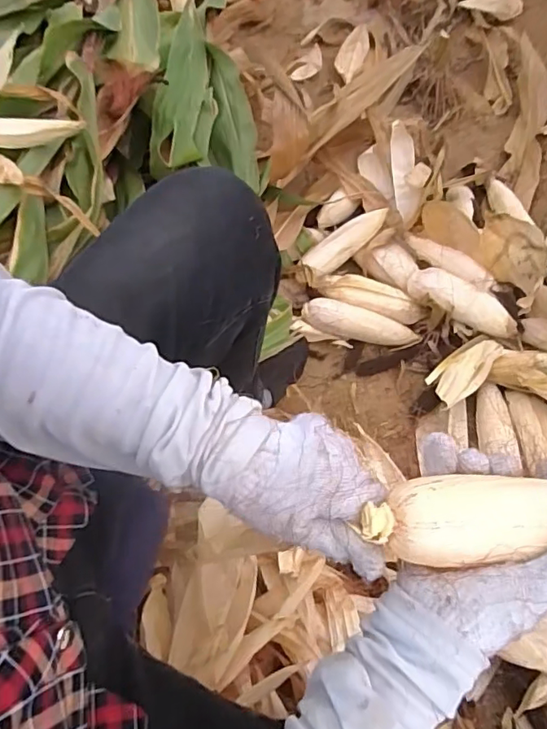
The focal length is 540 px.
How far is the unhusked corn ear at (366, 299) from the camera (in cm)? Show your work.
Edges: (318, 278), (425, 316)
Real size ≈ 20.5 cm
Size in pixels = √((425 - 318)² + (316 - 278)²) = 114 px
Depth = focal length × real size / size in pixels = 540 × 20.5 / 114 = 97.1 cm
